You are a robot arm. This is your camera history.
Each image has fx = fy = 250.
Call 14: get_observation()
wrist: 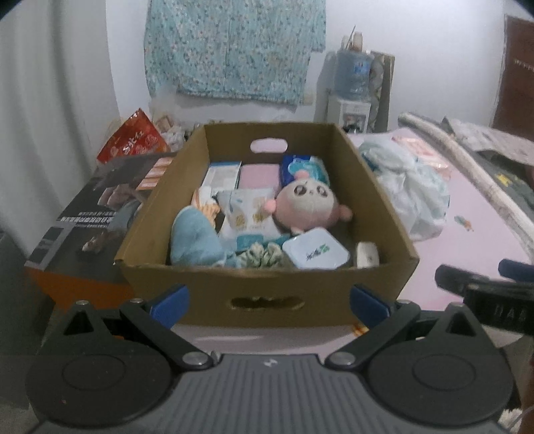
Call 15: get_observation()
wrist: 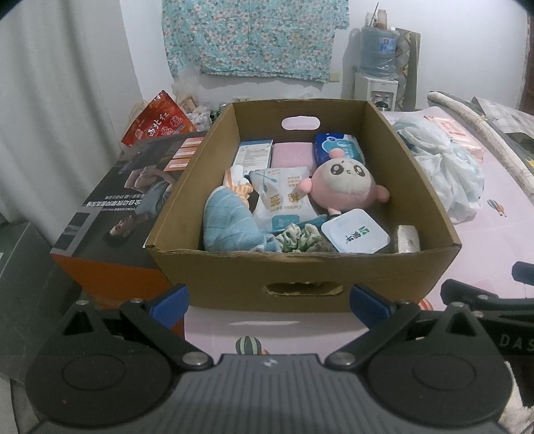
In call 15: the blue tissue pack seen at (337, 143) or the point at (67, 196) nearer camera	the blue tissue pack seen at (337, 143)
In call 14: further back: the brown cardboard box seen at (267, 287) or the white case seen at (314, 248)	the white case
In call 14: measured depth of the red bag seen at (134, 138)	131.8 centimetres
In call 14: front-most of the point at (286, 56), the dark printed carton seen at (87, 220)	the dark printed carton seen at (87, 220)
